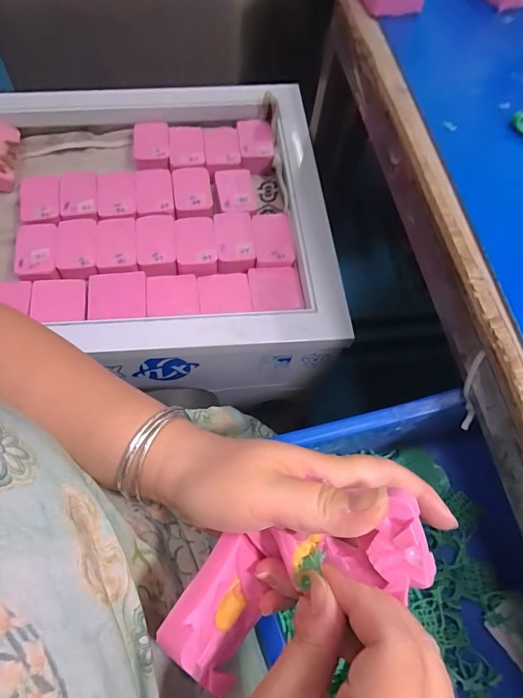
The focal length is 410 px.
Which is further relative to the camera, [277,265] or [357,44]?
[277,265]

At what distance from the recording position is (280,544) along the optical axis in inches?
7.26

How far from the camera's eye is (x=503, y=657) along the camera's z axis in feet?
0.944

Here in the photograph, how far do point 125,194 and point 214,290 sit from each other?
6.60 inches

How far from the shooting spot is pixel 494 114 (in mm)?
360

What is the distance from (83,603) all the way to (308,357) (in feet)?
1.162

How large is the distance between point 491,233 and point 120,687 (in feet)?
1.053

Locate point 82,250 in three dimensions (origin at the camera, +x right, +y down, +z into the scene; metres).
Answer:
(-0.212, -0.106, 0.464)

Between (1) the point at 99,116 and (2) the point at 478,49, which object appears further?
(1) the point at 99,116

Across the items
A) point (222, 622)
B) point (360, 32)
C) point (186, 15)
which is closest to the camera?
point (222, 622)

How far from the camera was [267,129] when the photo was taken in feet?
1.981

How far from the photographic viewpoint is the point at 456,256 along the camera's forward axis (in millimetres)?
290

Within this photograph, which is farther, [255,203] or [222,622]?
[255,203]

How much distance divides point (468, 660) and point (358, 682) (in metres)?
0.220

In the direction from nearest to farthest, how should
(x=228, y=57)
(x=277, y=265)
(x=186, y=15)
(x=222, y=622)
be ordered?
1. (x=222, y=622)
2. (x=277, y=265)
3. (x=186, y=15)
4. (x=228, y=57)

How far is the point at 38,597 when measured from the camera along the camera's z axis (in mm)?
129

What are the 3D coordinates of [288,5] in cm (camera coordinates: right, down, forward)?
(2.7, -52.0, 73.0)

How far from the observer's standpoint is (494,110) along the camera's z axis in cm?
36.1

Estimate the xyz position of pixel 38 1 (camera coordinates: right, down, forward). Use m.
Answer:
(-0.334, -0.489, 0.628)

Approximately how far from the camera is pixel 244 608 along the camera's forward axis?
0.193m

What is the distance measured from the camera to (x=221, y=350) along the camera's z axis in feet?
1.382

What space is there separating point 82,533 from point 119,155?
564 mm

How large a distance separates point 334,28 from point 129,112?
0.278 m
